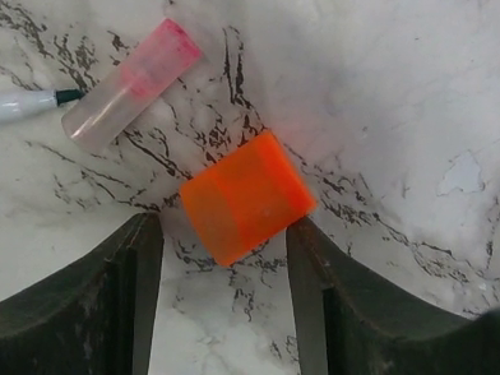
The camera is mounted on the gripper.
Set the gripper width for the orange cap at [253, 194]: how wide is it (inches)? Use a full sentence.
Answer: The orange cap at [253, 194] is approximately 1.3 inches in width.
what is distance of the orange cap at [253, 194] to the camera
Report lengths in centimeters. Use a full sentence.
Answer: From the viewpoint of this photo, the orange cap at [253, 194] is 13.6 centimeters away.
